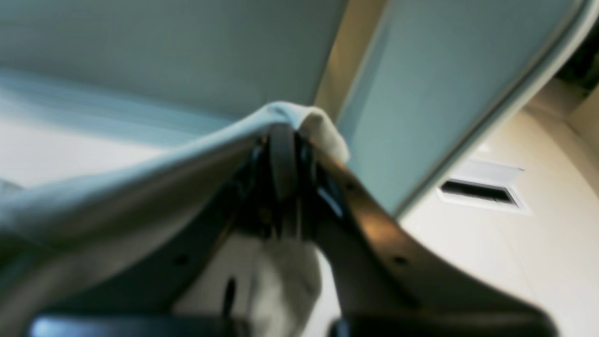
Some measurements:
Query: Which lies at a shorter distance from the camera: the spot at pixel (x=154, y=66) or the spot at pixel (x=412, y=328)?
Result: Pretty sure it's the spot at pixel (x=412, y=328).
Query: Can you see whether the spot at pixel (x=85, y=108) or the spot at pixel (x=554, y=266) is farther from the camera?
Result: That's the spot at pixel (x=554, y=266).
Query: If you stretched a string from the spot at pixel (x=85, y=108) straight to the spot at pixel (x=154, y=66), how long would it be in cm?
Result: roughly 14.9 cm
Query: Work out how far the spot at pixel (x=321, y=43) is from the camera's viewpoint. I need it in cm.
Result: The depth is 52.6 cm.
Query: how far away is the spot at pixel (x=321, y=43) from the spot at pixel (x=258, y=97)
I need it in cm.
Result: About 16.8 cm.
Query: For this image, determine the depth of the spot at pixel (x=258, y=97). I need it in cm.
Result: Maybe 59.0 cm.
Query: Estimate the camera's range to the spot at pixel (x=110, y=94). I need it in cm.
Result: The camera is 55.2 cm from the spot at pixel (x=110, y=94).
